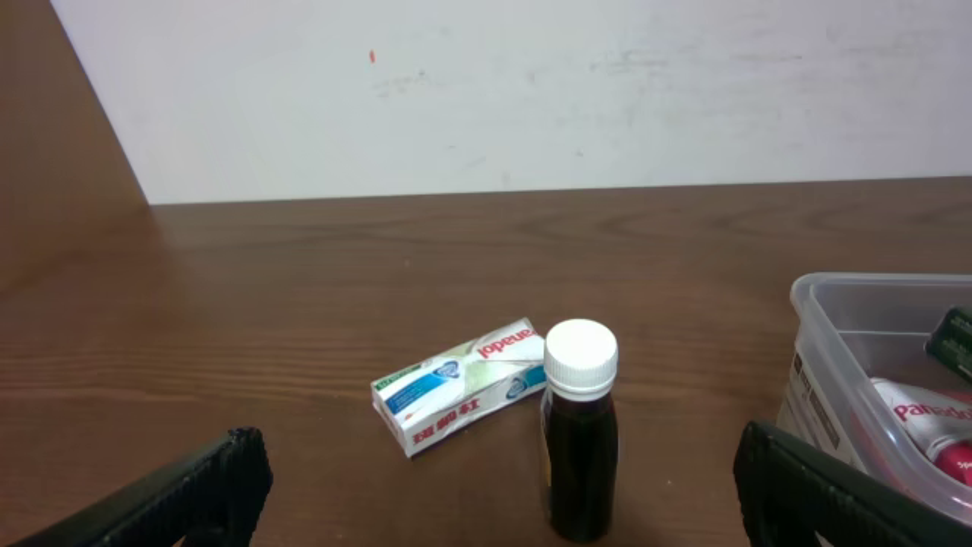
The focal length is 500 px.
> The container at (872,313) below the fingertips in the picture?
No.
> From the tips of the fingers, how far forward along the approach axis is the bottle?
Still 8.2 cm.
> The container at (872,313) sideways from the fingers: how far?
Approximately 19.5 cm right.
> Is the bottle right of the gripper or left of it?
Going by the photo, right.
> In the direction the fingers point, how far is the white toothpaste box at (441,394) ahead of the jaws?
15.7 cm in the pointing direction.
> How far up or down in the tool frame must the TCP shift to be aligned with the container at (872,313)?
You'd move 5.5 cm down.
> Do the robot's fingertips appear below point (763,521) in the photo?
No.
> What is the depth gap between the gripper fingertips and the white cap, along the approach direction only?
9.4 cm or so.
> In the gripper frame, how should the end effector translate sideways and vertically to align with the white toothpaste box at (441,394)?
Move 2.8 cm left and 11.8 cm down.
